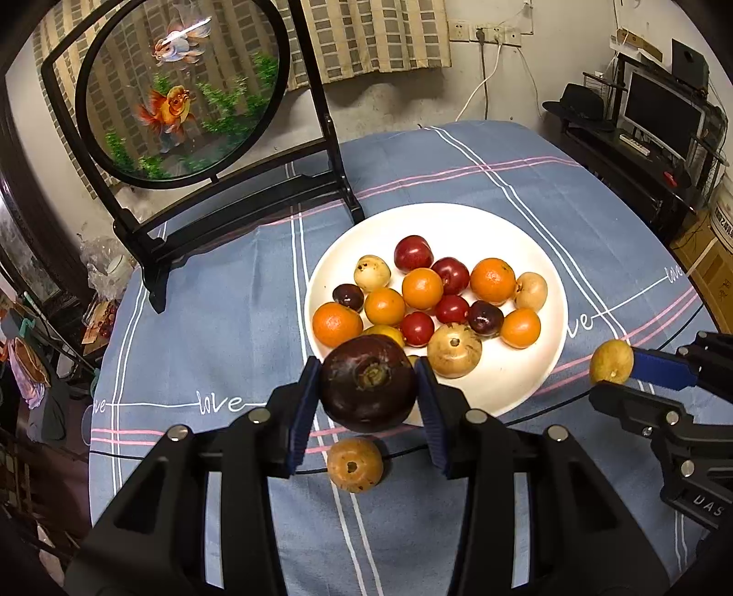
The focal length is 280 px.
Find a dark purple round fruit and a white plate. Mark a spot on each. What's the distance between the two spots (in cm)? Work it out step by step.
Dark purple round fruit: at (366, 390), depth: about 10.2 cm
White plate: at (527, 247), depth: about 27.2 cm
Gap across the image: about 19.8 cm
Depth gap = 27.2 - 10.2 = 17.0 cm
Distance = sqrt(gap across the image^2 + depth gap^2) = sqrt(19.8^2 + 17.0^2) = 26.1 cm
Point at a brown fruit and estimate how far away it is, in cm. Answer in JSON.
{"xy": [355, 464], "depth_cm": 18.2}
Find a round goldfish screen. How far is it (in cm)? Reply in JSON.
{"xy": [183, 91], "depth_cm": 22.2}
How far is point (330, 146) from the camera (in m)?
0.344
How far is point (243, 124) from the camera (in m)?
0.289
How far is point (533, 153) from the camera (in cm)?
40.8
